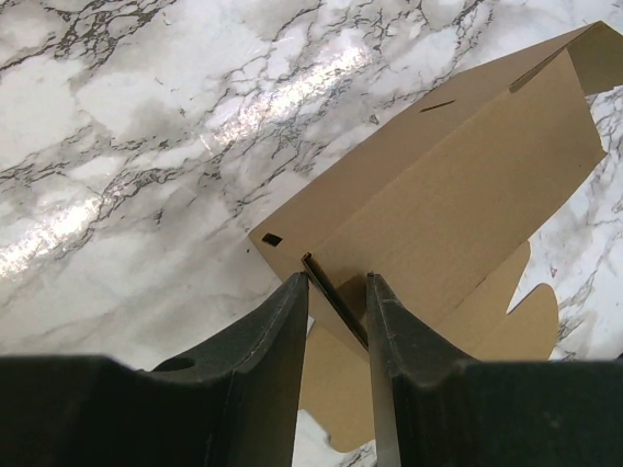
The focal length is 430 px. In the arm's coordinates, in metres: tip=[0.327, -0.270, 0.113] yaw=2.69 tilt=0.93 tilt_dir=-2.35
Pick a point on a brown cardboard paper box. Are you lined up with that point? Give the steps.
Brown cardboard paper box: pixel (434, 206)
Going straight down, the gripper lands at: (335, 282)
Gap right in the image: about 0.037 m
Gap up in the image: about 0.026 m
Image right, in the arm's axes = (cos(yaw), sin(yaw)) = (cos(2.69), sin(2.69)) = (-0.900, 0.436)
Image up, in the arm's axes = (-sin(yaw), cos(yaw)) = (-0.436, -0.900)
Move = gap right * image right + gap up * image up = 0.037 * (-0.900, 0.436) + 0.026 * (-0.436, -0.900) = (-0.045, -0.007) m
Goal = tip + move = (0.327, -0.270) + (-0.045, -0.007) = (0.282, -0.277) m
Distance to move = sqrt((-0.045)^2 + (-0.007)^2) = 0.046 m
Lined up (within 0.02 m)? 0.046 >= 0.02, so no
